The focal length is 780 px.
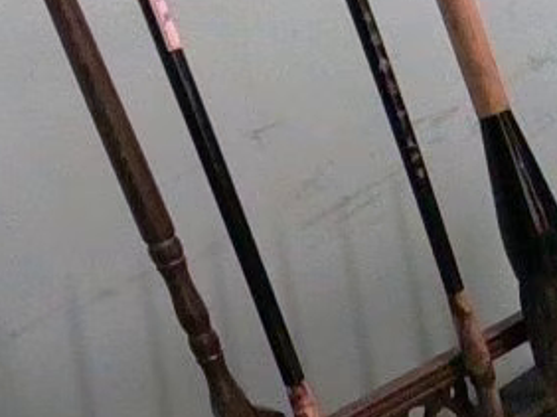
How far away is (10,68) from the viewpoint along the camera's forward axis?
359mm

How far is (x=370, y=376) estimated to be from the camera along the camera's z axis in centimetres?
44.7

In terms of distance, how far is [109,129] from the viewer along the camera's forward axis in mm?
246

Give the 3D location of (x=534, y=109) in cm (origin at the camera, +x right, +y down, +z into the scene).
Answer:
(14.9, -5.7, 50.0)

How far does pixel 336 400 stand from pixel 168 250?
216mm

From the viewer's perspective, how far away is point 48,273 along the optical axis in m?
0.367

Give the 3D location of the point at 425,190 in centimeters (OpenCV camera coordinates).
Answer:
(5.6, -0.6, 32.0)

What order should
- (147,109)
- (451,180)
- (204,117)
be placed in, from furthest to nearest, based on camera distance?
(451,180) → (147,109) → (204,117)

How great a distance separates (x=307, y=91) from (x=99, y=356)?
179mm

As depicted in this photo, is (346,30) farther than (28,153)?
Yes

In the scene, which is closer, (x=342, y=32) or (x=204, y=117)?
(x=204, y=117)

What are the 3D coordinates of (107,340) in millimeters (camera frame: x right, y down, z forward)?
(-85, 66, 380)

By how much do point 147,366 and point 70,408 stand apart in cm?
4.5

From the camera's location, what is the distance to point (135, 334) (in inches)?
15.24

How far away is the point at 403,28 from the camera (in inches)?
18.20

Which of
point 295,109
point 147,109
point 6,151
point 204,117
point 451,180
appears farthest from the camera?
point 451,180

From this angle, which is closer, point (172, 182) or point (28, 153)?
point (28, 153)

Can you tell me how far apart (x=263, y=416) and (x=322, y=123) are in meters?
0.207

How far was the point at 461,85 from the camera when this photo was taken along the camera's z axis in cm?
47.8

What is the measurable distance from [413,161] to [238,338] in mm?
146

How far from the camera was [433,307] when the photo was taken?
1.534 ft

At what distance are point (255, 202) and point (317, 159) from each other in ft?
0.143

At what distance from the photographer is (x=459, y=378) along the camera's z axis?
0.305m
